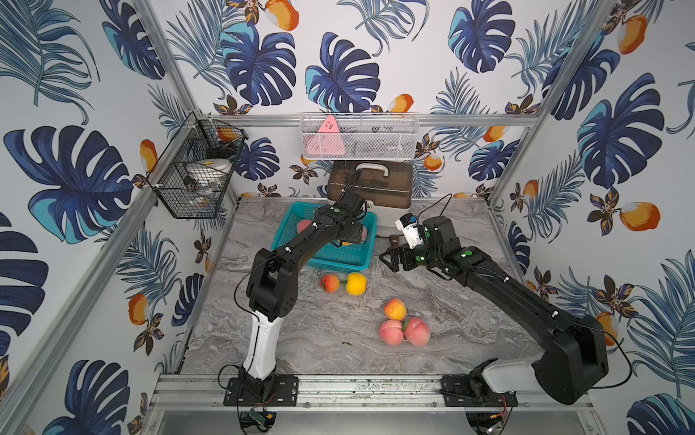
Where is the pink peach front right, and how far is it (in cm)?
(417, 332), 80.0 cm
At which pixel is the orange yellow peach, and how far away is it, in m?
(395, 309), 0.855 m
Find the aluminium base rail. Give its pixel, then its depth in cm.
(187, 392), 77.1 cm
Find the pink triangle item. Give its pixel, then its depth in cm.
(328, 141), 90.5 cm
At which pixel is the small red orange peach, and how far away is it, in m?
(329, 282), 0.917 m
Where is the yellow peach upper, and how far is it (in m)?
(356, 284), 0.914 m
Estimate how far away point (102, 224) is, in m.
0.599
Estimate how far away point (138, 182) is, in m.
0.704
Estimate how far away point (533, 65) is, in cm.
83.2
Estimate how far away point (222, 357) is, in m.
0.822
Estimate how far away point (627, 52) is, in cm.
66.3
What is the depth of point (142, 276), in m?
0.717
